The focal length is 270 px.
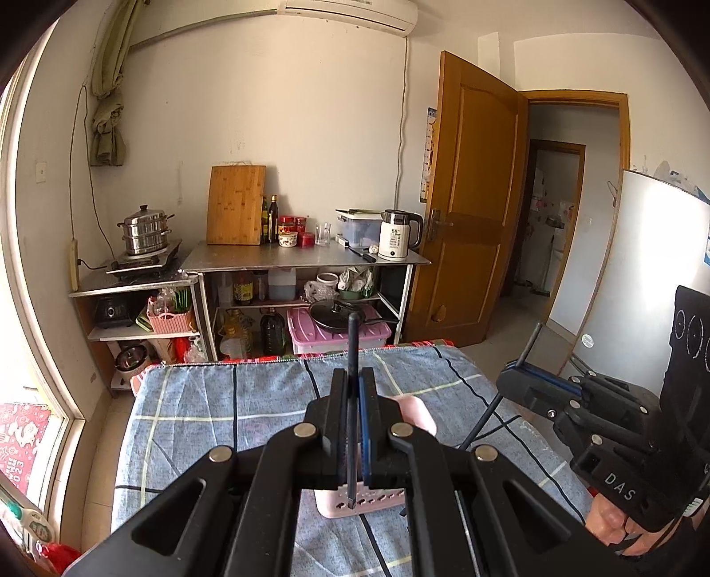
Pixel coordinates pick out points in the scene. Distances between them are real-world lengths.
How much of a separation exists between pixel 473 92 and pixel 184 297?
1855 millimetres

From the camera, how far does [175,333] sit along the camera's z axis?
106.4 centimetres

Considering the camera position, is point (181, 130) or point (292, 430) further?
point (181, 130)

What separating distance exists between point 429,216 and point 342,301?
0.68m

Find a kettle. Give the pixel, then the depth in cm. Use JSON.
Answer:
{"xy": [396, 233], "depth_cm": 124.1}

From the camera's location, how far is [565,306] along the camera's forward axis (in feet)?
7.21

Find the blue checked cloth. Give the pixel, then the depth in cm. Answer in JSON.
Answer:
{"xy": [213, 399], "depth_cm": 45.2}

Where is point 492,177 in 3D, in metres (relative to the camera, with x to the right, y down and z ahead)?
(0.863, -0.779, 1.368)

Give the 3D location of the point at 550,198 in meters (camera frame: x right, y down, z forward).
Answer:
(2.719, -1.461, 2.772)

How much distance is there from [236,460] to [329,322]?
1.29m

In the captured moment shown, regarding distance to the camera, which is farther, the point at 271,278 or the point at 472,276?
the point at 472,276

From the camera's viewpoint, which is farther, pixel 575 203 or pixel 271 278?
pixel 575 203

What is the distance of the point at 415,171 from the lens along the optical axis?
1.58 metres

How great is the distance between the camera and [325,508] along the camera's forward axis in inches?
11.16

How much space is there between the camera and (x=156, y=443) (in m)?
0.33

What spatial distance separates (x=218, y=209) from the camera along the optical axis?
1270 millimetres

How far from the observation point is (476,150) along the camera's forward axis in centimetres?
125.3

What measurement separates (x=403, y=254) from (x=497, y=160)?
2.976 ft

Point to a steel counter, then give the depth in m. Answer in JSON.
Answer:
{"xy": [306, 257], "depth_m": 1.252}

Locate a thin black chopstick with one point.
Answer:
(352, 341)

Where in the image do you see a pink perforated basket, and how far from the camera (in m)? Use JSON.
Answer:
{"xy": [337, 506], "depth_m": 0.280}

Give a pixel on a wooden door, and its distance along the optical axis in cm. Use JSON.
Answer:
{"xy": [470, 199], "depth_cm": 138.8}

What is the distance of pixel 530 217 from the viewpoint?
280.2 centimetres
